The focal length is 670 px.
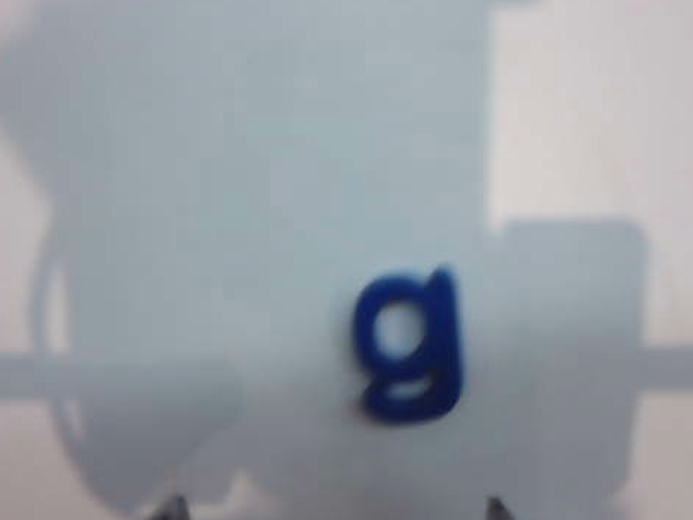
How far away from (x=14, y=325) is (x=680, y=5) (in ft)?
0.507

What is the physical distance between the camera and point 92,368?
0.503ft

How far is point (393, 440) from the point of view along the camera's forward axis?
0.507 feet

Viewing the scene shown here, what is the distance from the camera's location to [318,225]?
144 millimetres

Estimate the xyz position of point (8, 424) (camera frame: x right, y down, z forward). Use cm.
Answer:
(-7.5, 3.7, 15.7)

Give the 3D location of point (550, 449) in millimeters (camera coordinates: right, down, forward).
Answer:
(47, 44, 153)

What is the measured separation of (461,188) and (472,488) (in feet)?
0.231

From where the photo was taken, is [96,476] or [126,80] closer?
[126,80]

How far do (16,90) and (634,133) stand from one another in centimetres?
12.6

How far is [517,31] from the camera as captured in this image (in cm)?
13.3

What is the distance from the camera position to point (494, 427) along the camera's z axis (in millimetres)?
153

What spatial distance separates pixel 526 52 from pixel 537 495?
10.0 cm

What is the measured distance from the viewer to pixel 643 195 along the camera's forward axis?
0.140 metres

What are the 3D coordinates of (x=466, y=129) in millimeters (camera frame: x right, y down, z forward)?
(25, -27, 138)

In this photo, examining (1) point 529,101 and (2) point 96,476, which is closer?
(1) point 529,101

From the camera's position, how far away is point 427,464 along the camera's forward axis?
15.5 cm

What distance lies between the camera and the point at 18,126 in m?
0.142

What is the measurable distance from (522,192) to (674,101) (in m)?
0.036

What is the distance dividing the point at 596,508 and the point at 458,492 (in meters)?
0.033

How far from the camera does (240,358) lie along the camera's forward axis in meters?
0.151
